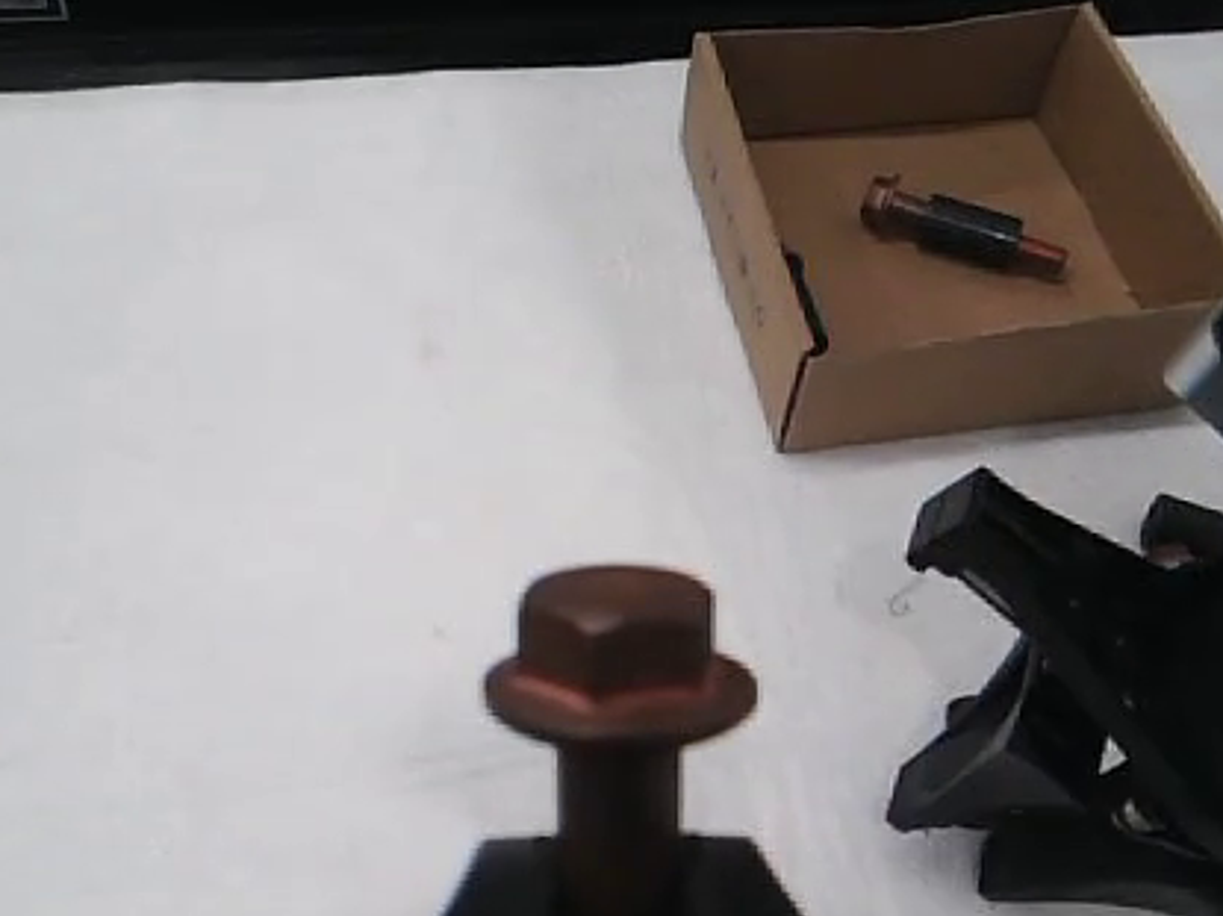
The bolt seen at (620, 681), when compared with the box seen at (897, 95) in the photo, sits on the left.
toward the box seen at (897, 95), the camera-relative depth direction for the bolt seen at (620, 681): farther
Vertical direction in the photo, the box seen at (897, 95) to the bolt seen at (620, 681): down.
